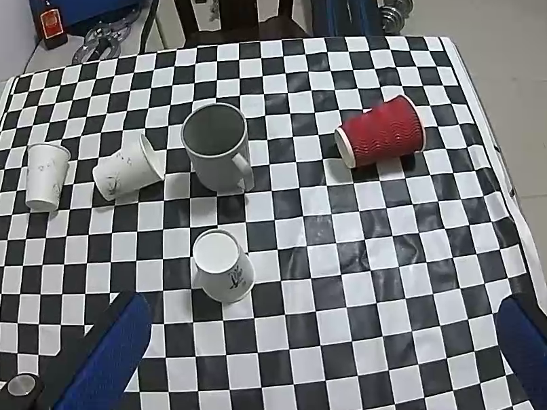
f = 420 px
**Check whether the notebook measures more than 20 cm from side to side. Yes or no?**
I don't see any notebook in this image.

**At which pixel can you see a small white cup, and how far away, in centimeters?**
(224, 265), 42.9 cm

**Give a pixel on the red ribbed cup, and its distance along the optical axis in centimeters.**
(381, 131), 55.2 cm

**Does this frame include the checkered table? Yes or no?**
Yes.

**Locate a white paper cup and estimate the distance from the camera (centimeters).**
(45, 175), 49.8 cm

